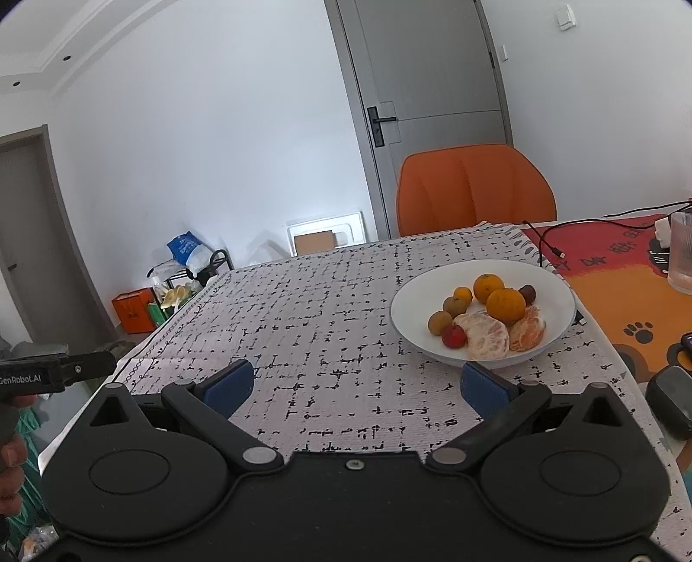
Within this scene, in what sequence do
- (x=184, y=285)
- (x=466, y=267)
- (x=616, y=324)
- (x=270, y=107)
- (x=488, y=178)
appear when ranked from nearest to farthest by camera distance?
(x=616, y=324) < (x=466, y=267) < (x=488, y=178) < (x=270, y=107) < (x=184, y=285)

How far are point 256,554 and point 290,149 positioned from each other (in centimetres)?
192.8

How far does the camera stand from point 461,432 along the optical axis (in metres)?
0.227

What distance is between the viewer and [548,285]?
329 millimetres

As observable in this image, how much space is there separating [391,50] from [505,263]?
5.350 feet

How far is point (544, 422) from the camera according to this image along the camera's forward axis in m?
0.073

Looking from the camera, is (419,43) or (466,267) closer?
(466,267)

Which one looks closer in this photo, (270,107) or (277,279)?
(277,279)

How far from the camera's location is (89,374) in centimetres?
16.7

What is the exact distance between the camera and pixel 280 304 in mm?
497

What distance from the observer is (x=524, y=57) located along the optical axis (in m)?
1.057

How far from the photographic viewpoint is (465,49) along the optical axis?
1.370 m

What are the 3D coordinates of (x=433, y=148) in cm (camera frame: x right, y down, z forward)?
(43.3, -76.3, 165.1)

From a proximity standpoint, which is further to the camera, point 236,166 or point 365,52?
point 236,166

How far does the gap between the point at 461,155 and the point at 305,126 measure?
112.2cm

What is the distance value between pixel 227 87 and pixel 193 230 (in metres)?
0.989

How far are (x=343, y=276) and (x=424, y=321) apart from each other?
0.218 m

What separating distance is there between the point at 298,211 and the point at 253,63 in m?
0.982

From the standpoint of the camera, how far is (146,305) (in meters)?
2.097

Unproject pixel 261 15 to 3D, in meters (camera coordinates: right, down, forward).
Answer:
(-0.562, -1.604, 1.349)

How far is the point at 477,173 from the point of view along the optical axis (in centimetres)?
85.8

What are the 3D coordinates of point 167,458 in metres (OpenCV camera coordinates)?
(-0.037, 0.034, 0.049)

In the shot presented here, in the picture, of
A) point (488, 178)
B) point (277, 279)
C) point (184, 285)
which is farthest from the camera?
point (184, 285)
